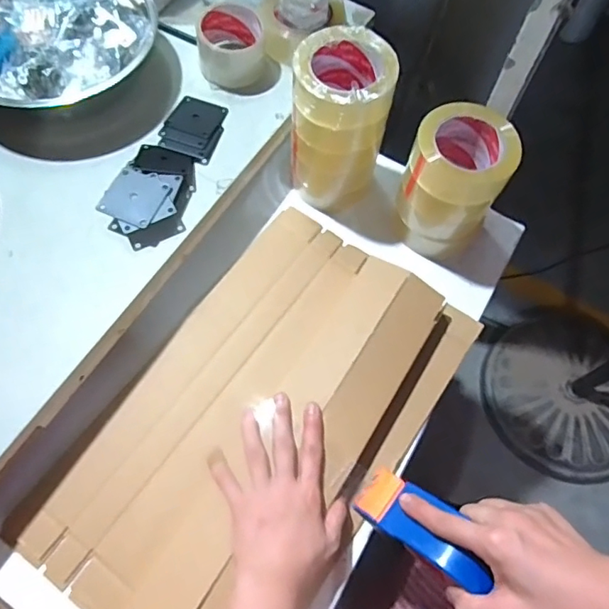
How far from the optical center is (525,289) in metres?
1.481

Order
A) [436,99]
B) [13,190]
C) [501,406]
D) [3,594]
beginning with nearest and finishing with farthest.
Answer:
[3,594]
[13,190]
[436,99]
[501,406]

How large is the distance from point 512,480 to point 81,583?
113.4cm

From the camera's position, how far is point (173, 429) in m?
0.572

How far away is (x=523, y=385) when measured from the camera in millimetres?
1328

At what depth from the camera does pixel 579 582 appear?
1.213ft

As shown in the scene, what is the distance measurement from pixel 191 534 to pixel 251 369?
0.617ft

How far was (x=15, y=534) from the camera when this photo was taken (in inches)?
20.61

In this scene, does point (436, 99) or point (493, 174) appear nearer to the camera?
point (493, 174)

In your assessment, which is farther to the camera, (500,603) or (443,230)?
(443,230)

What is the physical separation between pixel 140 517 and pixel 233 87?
0.521m

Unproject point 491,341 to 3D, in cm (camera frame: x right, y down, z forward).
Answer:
(52.5, 10.5, 143.3)

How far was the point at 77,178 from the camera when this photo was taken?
1.961 feet

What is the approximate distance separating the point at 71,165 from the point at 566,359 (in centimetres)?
128.5

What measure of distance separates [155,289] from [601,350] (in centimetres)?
129.9

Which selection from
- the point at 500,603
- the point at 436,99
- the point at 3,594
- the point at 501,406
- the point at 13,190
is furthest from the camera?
the point at 501,406

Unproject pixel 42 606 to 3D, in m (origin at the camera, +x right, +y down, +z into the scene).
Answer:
(-0.257, 0.297, 0.502)

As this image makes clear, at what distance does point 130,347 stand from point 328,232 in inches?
11.56

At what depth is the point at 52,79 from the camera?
60.3 centimetres

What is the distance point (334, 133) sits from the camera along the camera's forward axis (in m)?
0.591

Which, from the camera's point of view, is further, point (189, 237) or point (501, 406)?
point (501, 406)

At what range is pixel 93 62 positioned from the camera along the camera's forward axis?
24.32 inches

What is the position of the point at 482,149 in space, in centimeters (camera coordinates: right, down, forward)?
(21.2, -18.5, 60.9)
